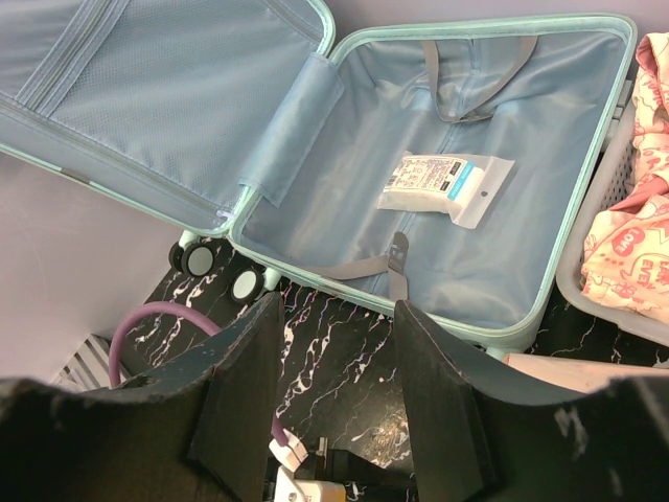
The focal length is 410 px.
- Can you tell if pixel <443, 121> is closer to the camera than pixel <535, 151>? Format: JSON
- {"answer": false}
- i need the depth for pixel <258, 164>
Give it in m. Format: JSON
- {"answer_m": 0.601}
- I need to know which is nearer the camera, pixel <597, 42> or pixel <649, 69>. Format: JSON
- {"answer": "pixel <649, 69>"}
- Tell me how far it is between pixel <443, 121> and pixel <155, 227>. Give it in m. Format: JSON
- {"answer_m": 0.559}
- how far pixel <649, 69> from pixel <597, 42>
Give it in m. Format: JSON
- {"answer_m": 0.114}
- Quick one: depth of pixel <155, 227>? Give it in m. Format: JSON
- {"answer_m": 0.784}
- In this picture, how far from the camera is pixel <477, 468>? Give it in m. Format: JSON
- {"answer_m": 0.060}
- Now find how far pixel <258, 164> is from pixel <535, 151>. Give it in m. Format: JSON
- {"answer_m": 0.385}
